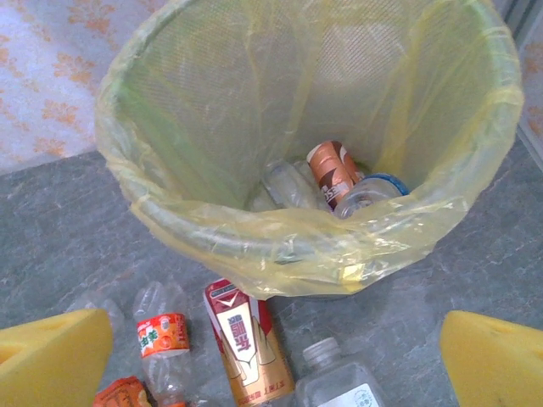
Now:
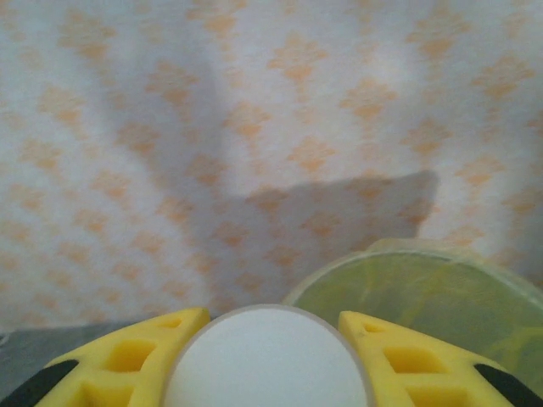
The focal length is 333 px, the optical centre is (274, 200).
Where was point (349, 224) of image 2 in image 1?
out of view
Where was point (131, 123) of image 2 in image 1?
out of view
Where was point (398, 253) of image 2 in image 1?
out of view
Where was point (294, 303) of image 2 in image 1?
[147, 37]
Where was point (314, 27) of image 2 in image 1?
out of view
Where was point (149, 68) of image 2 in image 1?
out of view
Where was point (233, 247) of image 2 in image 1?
[104, 36]
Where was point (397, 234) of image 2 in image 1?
out of view
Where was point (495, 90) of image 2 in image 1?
out of view
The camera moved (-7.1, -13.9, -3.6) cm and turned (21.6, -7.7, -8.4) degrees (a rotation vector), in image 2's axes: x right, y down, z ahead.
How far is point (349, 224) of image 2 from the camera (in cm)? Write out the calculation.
Match in image 1: out of view, so can't triangulate
Depth by eye ≈ 50.1 cm
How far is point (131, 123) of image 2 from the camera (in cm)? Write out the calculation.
Match in image 1: out of view, so can't triangulate
Depth by eye ≈ 40.8 cm
